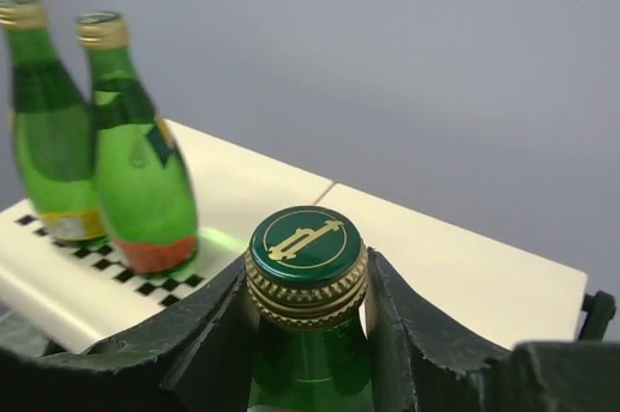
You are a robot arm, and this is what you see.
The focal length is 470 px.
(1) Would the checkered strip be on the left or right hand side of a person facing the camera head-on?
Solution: Right.
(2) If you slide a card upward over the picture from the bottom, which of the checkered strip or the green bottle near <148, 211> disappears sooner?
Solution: The checkered strip.
